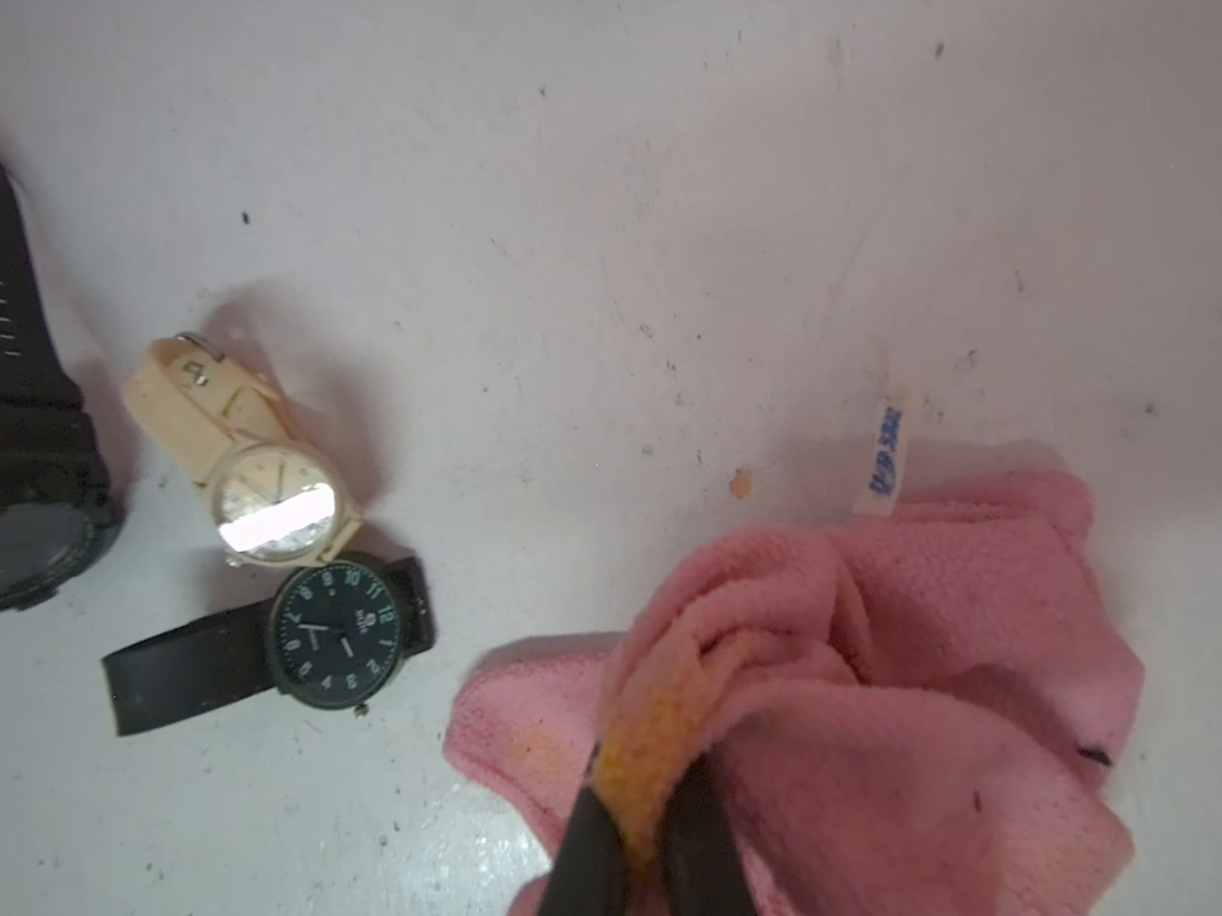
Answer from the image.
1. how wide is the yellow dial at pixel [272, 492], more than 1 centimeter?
yes
